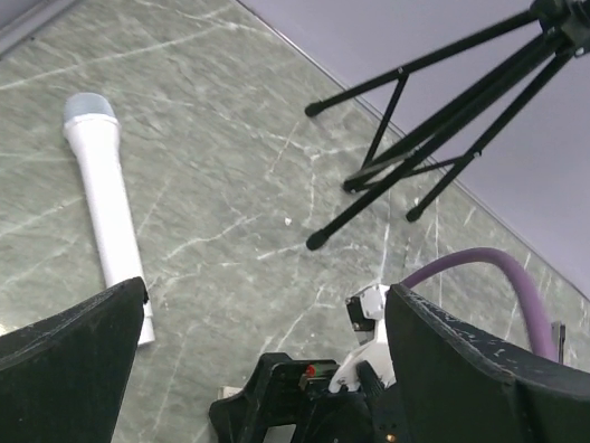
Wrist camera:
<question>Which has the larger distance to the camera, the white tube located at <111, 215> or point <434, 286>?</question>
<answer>Point <434, 286> is the farther one.</answer>
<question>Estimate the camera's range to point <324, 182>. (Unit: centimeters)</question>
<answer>About 58.4 centimeters.</answer>
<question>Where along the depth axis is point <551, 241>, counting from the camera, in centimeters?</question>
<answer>Close to 80.6 centimeters.</answer>
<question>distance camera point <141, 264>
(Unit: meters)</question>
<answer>Maybe 0.402 meters.</answer>
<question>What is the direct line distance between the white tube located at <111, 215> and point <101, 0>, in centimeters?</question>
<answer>Just about 29.0 centimeters.</answer>
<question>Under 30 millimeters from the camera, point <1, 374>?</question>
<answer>No</answer>
